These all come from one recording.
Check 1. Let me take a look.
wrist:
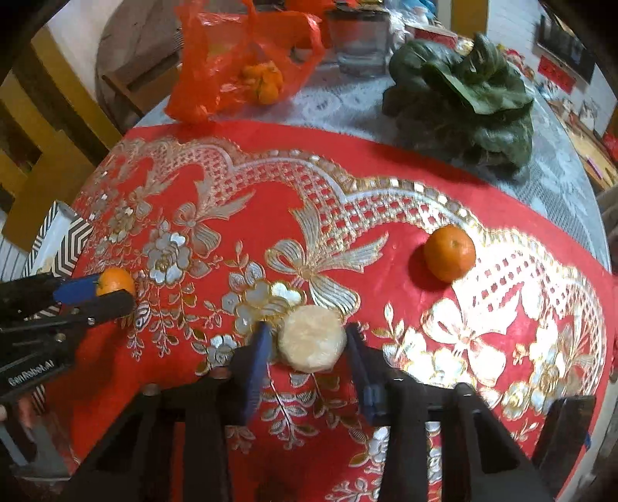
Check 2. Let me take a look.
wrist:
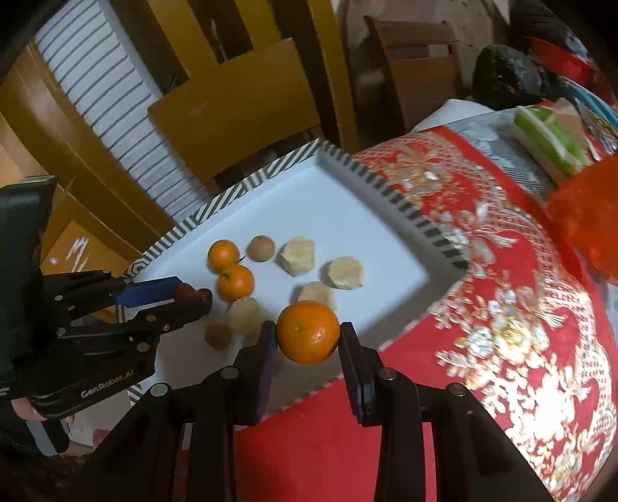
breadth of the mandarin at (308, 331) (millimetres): 31
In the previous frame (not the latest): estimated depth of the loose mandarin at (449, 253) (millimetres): 112
